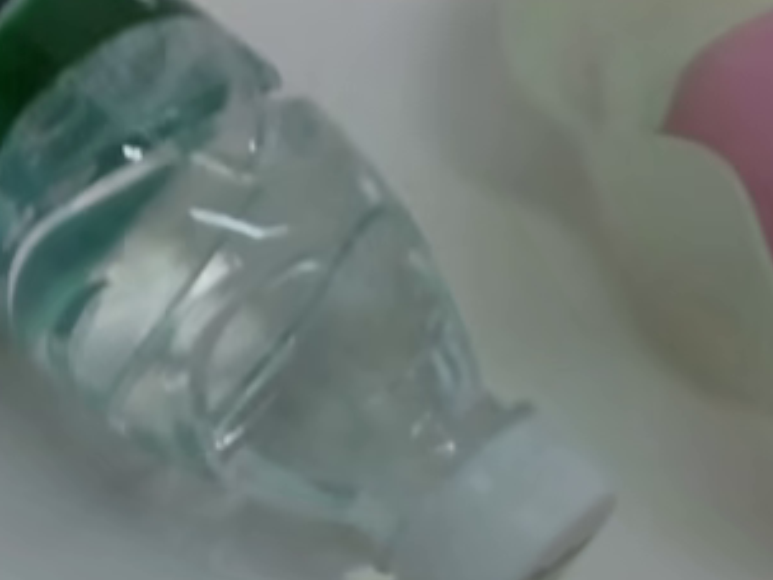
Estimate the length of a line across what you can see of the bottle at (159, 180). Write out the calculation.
Real size ≈ 5.8 cm
Opposite edges: (9, 336), (269, 67)
Apparent size = √((269 − 9)² + (336 − 67)²) = 374 px
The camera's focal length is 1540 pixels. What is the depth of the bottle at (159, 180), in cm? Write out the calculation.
Distance from the camera = focal length × real size ÷ apparent size = 1540 × 5.8 ÷ 374 = 23.9 cm
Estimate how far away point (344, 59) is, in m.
0.330
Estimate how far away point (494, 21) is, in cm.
35.1
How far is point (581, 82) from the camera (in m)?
0.283
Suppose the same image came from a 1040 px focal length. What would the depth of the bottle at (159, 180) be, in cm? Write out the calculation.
Distance from the camera = focal length × real size ÷ apparent size = 1040 × 5.8 ÷ 374 = 16.1 cm
